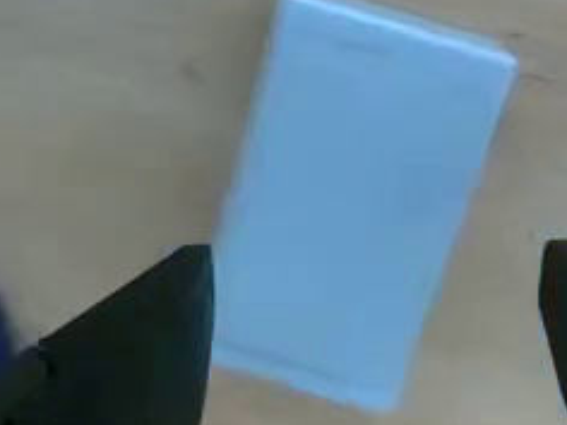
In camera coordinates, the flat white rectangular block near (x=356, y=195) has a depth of 12.6 cm.
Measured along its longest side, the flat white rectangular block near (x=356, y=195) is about 6.6 cm.
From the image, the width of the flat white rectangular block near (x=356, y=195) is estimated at 3.7 cm.
